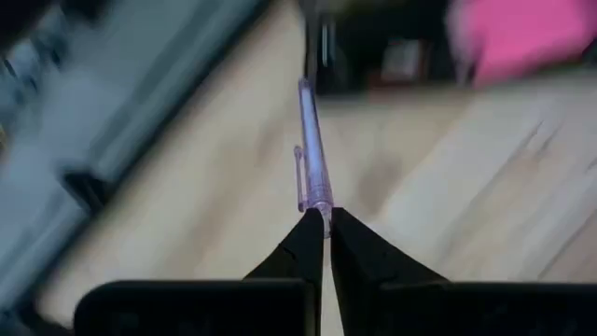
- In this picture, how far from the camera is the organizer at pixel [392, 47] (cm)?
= 23.5
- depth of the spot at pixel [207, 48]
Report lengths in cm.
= 31.9
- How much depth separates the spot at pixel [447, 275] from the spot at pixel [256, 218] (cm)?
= 6.6
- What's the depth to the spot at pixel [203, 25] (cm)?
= 32.5
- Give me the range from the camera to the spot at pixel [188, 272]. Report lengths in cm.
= 27.4
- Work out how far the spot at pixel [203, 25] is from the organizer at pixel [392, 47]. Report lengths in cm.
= 20.7
